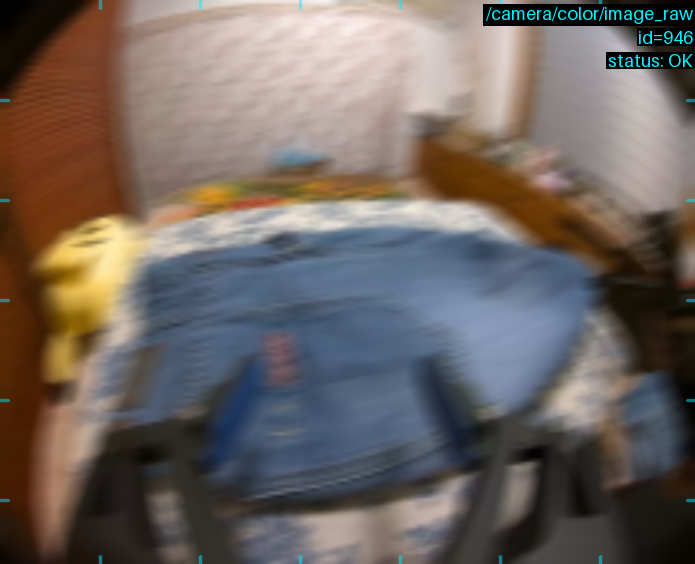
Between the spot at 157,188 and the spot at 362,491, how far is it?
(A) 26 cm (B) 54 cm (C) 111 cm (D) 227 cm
D
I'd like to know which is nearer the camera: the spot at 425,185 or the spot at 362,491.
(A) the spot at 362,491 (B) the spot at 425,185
A
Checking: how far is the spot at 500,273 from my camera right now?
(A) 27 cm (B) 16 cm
A
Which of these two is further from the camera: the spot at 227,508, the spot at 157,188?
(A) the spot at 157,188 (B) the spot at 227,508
A
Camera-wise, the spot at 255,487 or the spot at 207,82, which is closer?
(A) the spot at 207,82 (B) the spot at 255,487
B
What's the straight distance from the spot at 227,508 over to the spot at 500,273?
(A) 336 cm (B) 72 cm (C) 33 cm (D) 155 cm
C
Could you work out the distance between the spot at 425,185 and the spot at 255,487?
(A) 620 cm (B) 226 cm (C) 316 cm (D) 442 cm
B
